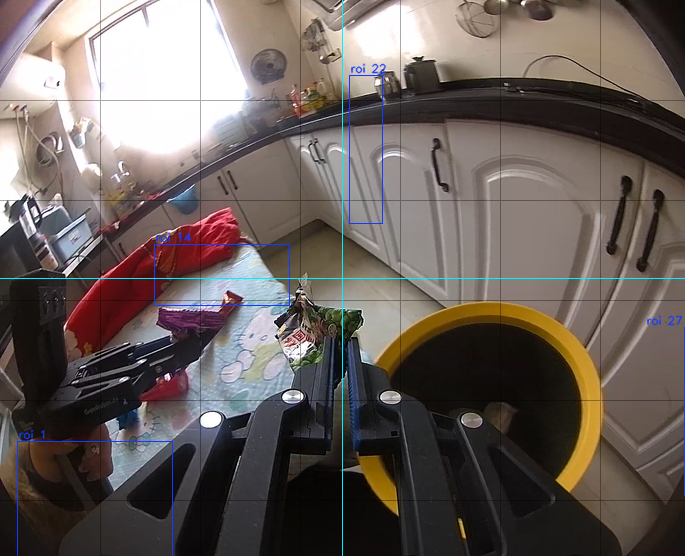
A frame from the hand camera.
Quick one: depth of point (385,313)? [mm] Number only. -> 1052
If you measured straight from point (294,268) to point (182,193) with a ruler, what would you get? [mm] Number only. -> 790
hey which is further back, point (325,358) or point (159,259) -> point (159,259)
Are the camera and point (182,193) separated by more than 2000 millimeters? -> No
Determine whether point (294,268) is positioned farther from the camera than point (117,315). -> Yes
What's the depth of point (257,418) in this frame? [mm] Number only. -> 67
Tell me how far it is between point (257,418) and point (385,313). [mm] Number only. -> 1010
